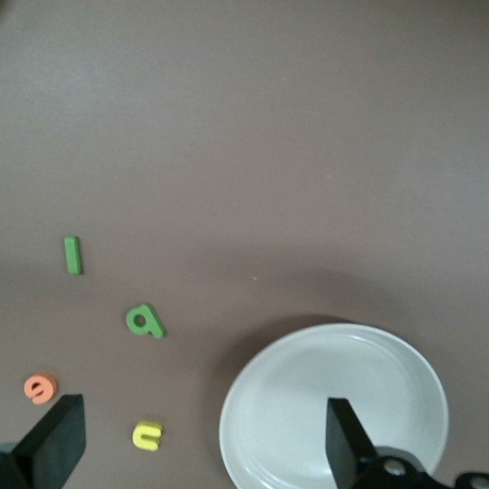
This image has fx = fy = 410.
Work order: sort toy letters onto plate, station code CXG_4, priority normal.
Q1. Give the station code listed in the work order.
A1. CXG_4

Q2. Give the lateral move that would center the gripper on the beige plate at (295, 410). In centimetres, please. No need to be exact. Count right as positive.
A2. 7

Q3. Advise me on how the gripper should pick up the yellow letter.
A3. Close the jaws gently on its opposite sides and lift it straight up.

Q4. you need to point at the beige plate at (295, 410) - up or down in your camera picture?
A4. down

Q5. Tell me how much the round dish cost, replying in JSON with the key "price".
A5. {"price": "can't tell from the photo"}

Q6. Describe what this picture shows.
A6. A white plate and a few small coloured letters lie on a plain grey-brown surface, with dark gripper fingers at the bottom edge.

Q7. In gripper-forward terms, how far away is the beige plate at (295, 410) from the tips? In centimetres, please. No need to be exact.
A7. 20

